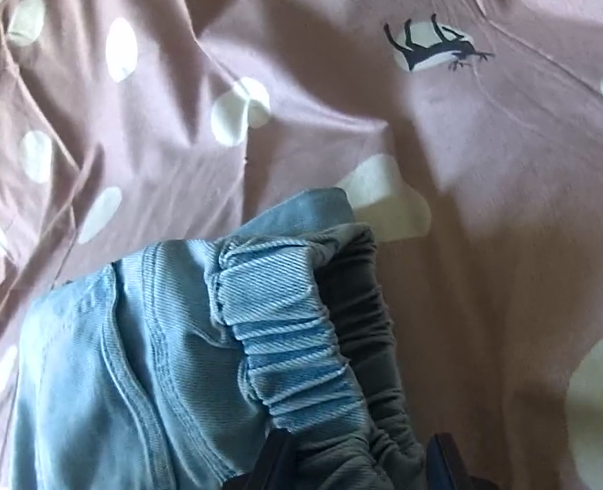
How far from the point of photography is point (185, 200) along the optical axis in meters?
0.325

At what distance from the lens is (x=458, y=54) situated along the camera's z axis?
29.6 centimetres

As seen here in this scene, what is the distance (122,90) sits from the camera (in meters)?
0.413

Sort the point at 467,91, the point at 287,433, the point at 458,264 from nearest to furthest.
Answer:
the point at 287,433 → the point at 458,264 → the point at 467,91

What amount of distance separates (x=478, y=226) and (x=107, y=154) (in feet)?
1.371

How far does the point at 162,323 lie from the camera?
0.454 ft

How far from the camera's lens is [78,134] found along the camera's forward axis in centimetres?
46.2

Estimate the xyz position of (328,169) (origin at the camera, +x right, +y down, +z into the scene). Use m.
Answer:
(0.016, -0.047, 0.264)

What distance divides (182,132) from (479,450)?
362 mm

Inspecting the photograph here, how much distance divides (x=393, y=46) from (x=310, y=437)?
330 mm

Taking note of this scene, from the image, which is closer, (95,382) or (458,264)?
(95,382)

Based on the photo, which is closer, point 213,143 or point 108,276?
point 108,276

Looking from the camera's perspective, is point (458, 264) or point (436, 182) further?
point (436, 182)

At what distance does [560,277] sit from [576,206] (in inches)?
1.47

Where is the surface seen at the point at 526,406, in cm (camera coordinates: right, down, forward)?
(7.9, 5.5, 12.7)

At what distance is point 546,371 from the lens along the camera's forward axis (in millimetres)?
128

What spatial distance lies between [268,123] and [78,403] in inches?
9.78

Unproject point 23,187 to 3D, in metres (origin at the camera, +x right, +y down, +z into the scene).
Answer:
(-0.388, -0.101, 0.499)

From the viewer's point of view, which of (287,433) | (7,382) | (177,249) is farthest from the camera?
(7,382)

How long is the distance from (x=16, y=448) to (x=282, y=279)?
0.679ft

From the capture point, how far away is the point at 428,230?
201 mm

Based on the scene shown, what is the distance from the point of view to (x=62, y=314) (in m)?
0.184

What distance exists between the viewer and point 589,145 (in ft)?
0.564
